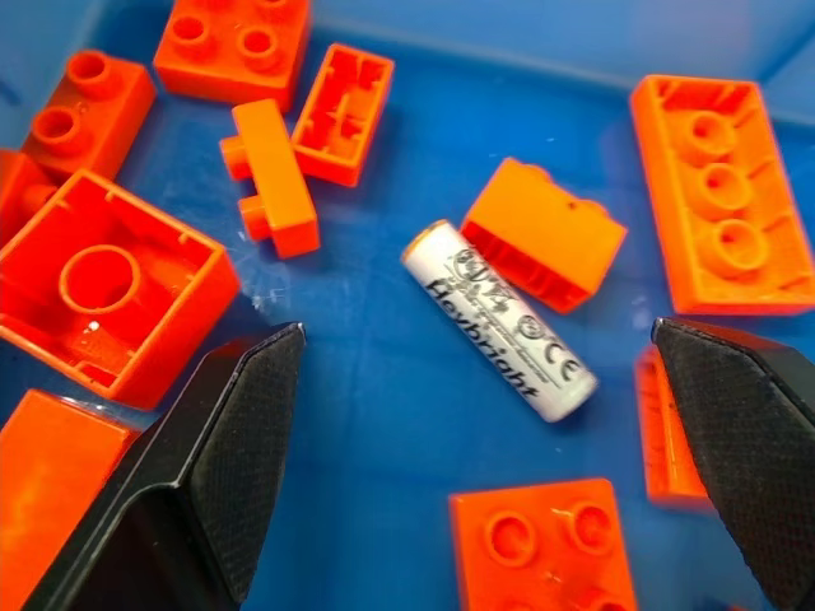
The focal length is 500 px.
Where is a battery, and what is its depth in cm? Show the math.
Position in the image: (532, 359)
Edges: (417, 236), (578, 406)
Apparent span = √((578 − 417)² + (406 − 236)²) = 234 px
Actual span ≈ 5.1 cm
Distance from the camera = focal length × actual span ÷ apparent span = 500 × 5.1 ÷ 234 = 10.9 cm
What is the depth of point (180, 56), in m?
0.120
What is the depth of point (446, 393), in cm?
11.5
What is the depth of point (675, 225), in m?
0.123
